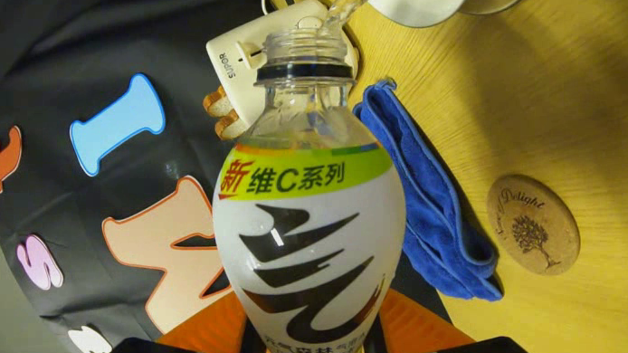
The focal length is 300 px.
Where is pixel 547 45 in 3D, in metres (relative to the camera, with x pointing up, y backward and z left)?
(0.071, -0.094, -0.116)

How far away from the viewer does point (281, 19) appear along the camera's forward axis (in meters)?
0.29

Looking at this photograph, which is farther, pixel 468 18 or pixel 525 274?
pixel 525 274

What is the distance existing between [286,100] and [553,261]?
220mm

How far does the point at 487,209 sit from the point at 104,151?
0.74 metres

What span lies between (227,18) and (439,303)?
0.91 m

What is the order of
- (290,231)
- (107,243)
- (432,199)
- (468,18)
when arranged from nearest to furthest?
(290,231)
(468,18)
(432,199)
(107,243)

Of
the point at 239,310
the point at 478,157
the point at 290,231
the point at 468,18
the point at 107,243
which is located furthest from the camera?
the point at 107,243

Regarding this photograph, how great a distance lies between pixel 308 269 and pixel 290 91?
56 millimetres

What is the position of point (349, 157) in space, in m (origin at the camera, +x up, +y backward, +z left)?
(0.006, -0.074, -0.009)

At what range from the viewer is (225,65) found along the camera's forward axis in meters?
0.28

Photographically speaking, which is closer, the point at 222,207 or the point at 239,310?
the point at 222,207

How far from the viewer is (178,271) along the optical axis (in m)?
0.54

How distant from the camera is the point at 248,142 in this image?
3.18 inches

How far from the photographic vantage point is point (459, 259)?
287 millimetres

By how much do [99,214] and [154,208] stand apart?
16.9 centimetres

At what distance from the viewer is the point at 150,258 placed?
1.756 feet

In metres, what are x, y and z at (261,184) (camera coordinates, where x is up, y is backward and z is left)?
(-0.002, -0.072, 0.013)

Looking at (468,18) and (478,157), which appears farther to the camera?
(478,157)

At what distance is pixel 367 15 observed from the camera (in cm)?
24.5

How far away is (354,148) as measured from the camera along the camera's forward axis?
0.08m

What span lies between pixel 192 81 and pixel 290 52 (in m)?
0.62

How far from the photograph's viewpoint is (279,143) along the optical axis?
76mm
